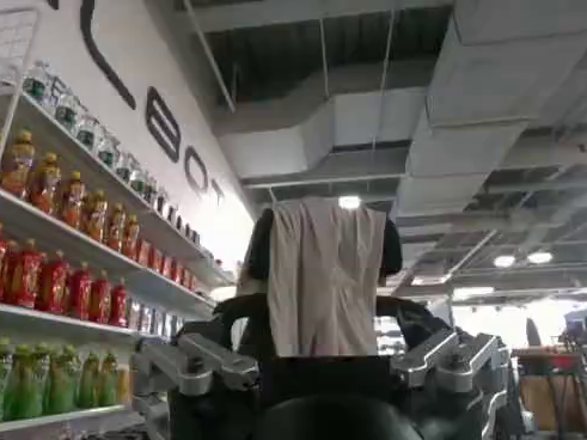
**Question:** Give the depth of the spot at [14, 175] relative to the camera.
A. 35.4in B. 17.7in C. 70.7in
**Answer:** A. 35.4in

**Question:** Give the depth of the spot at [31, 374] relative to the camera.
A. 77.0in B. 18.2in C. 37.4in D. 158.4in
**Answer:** C. 37.4in

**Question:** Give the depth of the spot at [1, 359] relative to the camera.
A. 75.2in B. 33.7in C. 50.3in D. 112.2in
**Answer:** B. 33.7in

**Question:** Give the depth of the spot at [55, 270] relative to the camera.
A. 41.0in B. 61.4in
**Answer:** A. 41.0in

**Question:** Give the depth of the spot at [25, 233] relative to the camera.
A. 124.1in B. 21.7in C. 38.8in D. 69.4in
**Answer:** C. 38.8in

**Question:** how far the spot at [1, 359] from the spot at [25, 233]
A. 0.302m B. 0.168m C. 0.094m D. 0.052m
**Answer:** A. 0.302m

